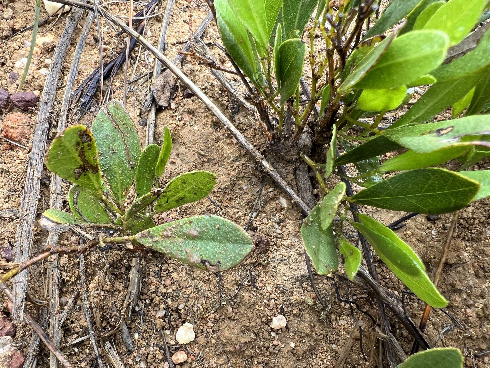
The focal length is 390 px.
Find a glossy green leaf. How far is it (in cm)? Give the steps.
Pixel: (420, 192)
Edge pixels: (350, 198), (478, 189)
Span in pixels = √((478 − 350)² + (198 − 189)²) = 128 px
Actual span ≈ 4.0 cm
Depth = focal length × actual span / span in pixels = 390 × 4.0 / 128 = 12.2 cm
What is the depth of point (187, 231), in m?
0.13
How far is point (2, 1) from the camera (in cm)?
20.5
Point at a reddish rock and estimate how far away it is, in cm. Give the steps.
Pixel: (24, 100)
Edge pixels: (10, 99), (38, 100)
Span in pixels = √((38 − 10)² + (100 − 99)²) = 28 px
Actual span ≈ 1.4 cm
Depth = focal length × actual span / span in pixels = 390 × 1.4 / 28 = 19.5 cm
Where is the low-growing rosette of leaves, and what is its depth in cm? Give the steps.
Pixel: (148, 198)
Edge pixels: (53, 141), (242, 259)
Span in pixels = √((242 − 53)² + (259 − 141)²) = 223 px
Actual span ≈ 8.1 cm
Depth = focal length × actual span / span in pixels = 390 × 8.1 / 223 = 14.2 cm
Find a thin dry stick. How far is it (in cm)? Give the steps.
Pixel: (438, 274)
Edge pixels: (413, 353), (458, 209)
Span in pixels = √((458 − 413)² + (353 − 209)²) = 151 px
Actual span ≈ 6.2 cm
Depth = focal length × actual span / span in pixels = 390 × 6.2 / 151 = 16.0 cm
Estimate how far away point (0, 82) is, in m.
0.19
